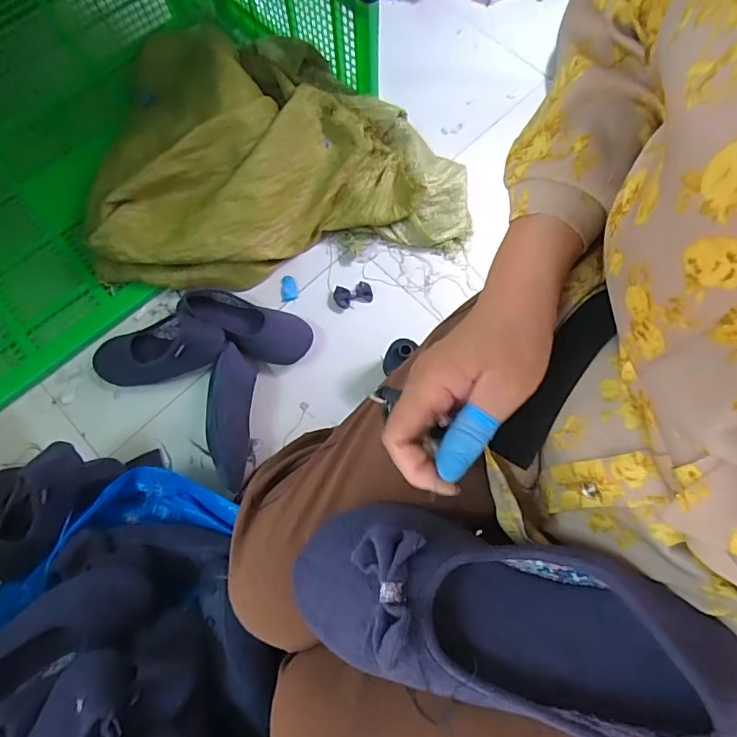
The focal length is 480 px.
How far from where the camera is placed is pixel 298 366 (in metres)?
0.87

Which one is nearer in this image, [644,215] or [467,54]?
[644,215]

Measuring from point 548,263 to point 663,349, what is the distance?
0.09 meters

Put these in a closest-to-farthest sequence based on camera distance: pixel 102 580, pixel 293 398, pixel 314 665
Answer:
pixel 314 665
pixel 102 580
pixel 293 398

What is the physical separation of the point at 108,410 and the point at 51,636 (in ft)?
1.27

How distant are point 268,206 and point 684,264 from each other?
2.605ft

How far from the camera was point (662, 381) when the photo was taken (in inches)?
8.35

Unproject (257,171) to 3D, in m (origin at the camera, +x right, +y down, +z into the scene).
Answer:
(-0.196, -0.349, 0.845)

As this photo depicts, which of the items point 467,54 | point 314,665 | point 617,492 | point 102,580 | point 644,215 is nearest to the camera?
point 644,215

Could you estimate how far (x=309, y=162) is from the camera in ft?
3.00

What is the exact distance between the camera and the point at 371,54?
3.012ft

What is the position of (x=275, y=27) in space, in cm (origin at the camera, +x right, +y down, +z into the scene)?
(-20.7, -76.1, 106.5)

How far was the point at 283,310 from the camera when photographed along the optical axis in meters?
0.91

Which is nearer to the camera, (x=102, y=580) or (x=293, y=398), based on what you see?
(x=102, y=580)

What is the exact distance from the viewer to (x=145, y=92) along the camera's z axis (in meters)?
0.97

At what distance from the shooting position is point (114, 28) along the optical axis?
3.426ft

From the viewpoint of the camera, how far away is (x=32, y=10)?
0.93 m

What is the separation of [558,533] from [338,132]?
2.740ft

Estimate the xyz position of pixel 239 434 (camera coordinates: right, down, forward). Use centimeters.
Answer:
(-20.9, 10.7, 77.5)

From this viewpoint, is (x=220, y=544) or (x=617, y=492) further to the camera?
(x=220, y=544)

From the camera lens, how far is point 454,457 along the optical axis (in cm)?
26.0

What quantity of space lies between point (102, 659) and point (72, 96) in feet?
3.73

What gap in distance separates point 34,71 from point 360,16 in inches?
27.47
